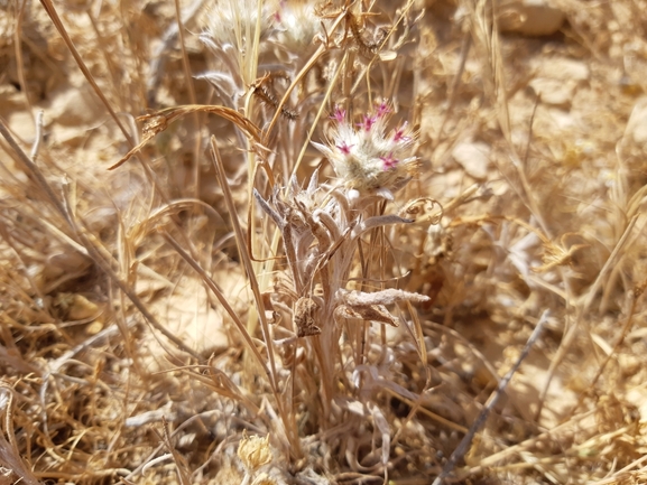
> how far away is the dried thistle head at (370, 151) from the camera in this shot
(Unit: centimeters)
Somewhere near 17.8 centimeters.
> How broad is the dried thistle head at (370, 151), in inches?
That'd be about 0.9 inches.
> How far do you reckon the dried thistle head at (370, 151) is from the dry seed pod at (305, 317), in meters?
Approximately 0.042 meters.
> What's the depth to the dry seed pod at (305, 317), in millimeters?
Its depth is about 180 millimeters.
